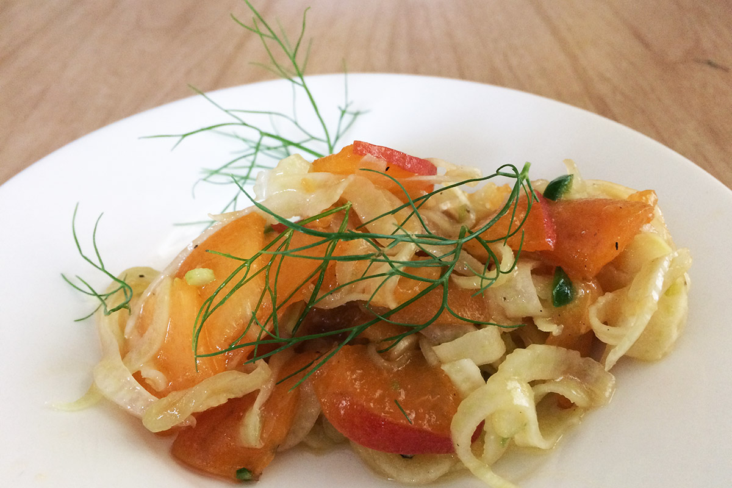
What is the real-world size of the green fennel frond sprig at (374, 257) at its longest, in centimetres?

approximately 8.6 centimeters

